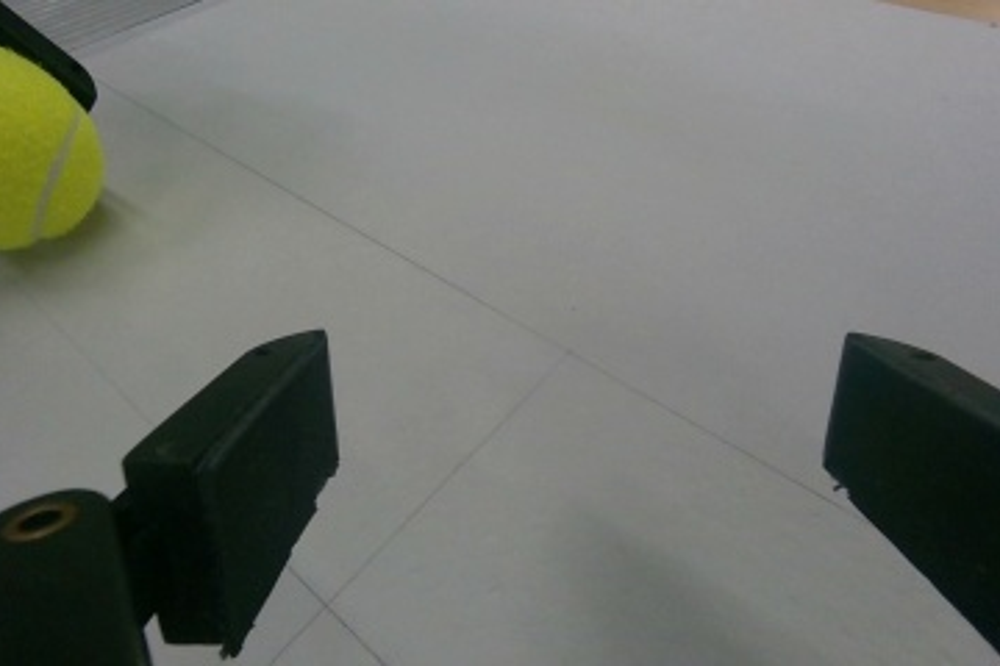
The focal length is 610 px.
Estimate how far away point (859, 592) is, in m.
0.13
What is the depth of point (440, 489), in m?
0.15
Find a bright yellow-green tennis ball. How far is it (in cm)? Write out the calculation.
Position in the image: (20, 156)
Edge pixels: (19, 56), (19, 245)
Apparent size = 245 - 56 = 189 px
Physical size ≈ 6.2 cm
Depth = focal length * physical size / apparent size = 610 * 6.2 / 189 = 20.0 cm
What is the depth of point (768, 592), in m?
0.13
